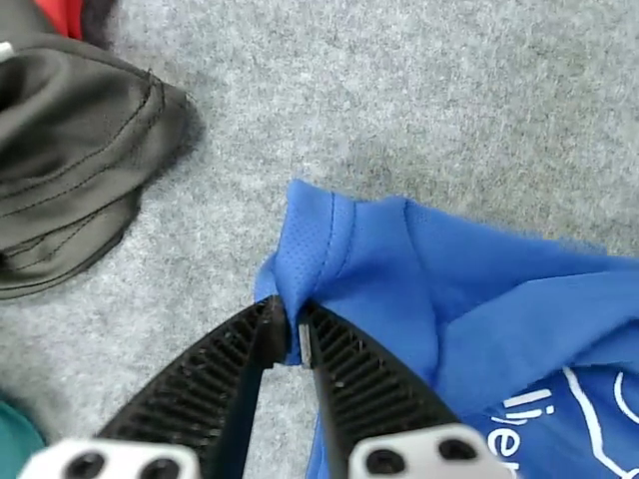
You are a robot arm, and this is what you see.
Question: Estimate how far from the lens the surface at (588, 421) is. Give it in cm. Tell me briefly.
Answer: The surface at (588, 421) is at a depth of 16.3 cm.

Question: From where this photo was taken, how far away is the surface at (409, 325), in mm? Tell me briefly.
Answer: The surface at (409, 325) has a depth from the camera of 159 mm.

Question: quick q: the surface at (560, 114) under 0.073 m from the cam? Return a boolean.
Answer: false

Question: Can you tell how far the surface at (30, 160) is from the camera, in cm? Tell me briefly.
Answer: The range from the camera to the surface at (30, 160) is 15.8 cm.

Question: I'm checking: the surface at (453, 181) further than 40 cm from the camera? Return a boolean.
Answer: false

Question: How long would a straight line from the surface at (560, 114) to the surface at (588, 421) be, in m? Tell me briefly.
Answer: Between the surface at (560, 114) and the surface at (588, 421), the distance is 0.116 m.

